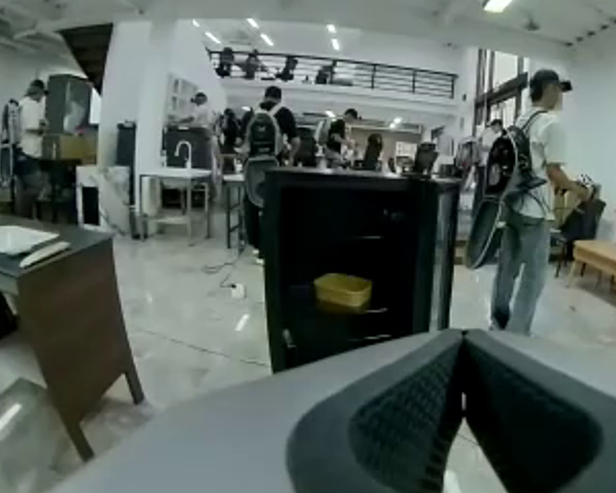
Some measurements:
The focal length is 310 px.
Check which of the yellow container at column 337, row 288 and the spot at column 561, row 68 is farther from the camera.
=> As for the yellow container at column 337, row 288 and the spot at column 561, row 68, the farther away is the spot at column 561, row 68.
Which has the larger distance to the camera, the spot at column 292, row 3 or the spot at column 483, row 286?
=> Out of the spot at column 292, row 3 and the spot at column 483, row 286, the one further from the camera is the spot at column 292, row 3.
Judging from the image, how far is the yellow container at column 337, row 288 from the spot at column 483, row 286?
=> The actual distance between the yellow container at column 337, row 288 and the spot at column 483, row 286 is close to 212 cm.
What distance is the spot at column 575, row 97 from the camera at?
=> Along the camera's viewing axis, the spot at column 575, row 97 is 254 cm out.
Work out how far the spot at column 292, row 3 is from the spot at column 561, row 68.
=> The segment joining the spot at column 292, row 3 and the spot at column 561, row 68 has a length of 371 cm.
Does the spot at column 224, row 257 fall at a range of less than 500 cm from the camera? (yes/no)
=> yes
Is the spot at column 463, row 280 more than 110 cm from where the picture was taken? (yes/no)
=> yes
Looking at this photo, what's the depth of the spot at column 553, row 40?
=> The z-distance from the camera to the spot at column 553, row 40 is 249 cm.
